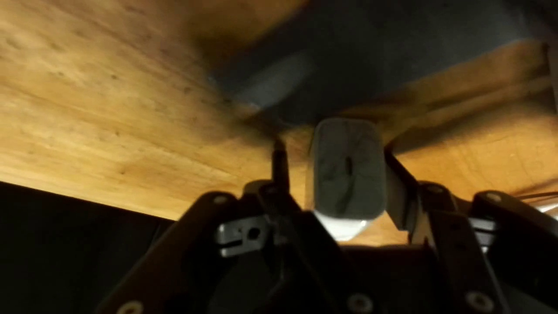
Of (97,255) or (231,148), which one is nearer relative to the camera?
(231,148)

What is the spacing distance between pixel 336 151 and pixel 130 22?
0.276 ft

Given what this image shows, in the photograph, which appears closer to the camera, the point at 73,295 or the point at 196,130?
the point at 196,130

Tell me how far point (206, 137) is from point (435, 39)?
0.344ft

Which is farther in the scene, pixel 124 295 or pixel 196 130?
pixel 196 130

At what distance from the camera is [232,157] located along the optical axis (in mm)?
176

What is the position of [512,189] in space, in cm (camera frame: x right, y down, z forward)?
(14.6, 1.9, 20.1)

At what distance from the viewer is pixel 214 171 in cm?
19.6

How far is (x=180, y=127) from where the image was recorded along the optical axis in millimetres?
147

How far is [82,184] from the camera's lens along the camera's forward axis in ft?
0.75

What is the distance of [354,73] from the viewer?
4.23 inches

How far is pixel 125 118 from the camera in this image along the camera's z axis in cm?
14.2

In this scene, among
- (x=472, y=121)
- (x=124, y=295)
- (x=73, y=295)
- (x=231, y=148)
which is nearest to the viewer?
(x=124, y=295)

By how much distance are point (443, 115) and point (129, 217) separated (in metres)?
0.29

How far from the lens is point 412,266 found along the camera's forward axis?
8.6 cm

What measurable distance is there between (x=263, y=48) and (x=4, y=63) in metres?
0.09

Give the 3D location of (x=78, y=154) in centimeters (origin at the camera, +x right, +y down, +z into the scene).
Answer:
(-11.4, -0.2, 18.0)

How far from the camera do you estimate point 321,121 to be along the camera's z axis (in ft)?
0.44

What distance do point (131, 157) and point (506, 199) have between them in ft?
0.59

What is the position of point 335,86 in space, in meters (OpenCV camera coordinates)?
(0.020, -0.026, 0.114)

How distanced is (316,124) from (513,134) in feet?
0.28

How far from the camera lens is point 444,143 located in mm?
149

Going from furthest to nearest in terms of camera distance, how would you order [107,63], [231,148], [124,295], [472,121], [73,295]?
[73,295] → [231,148] → [472,121] → [107,63] → [124,295]
